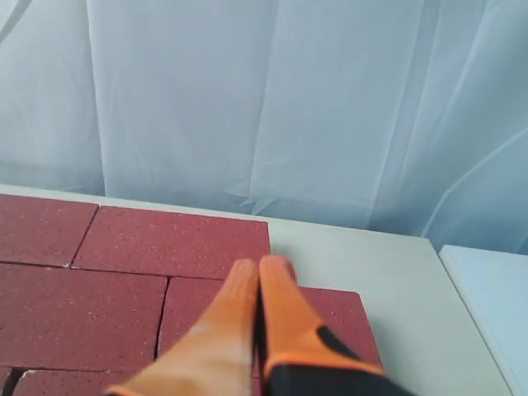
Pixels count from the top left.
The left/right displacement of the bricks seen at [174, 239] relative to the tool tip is 4.4 in to the left.
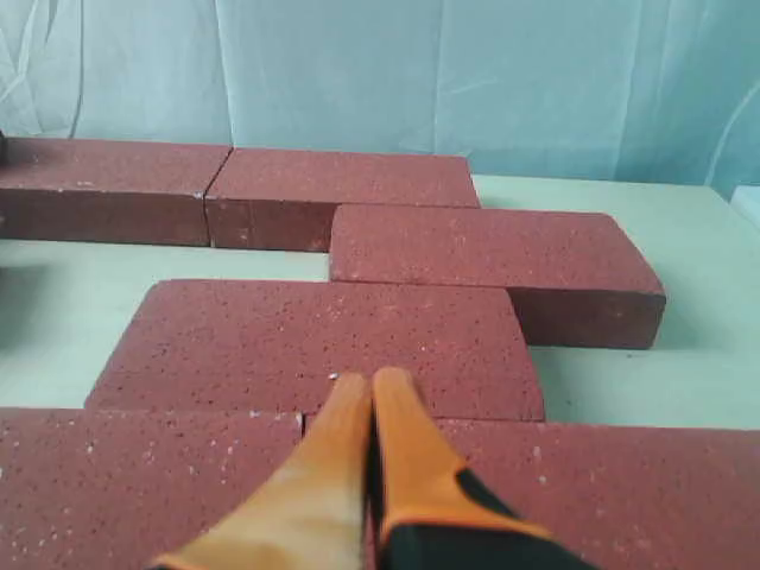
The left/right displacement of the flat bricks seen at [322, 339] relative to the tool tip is 1.2 in to the left.
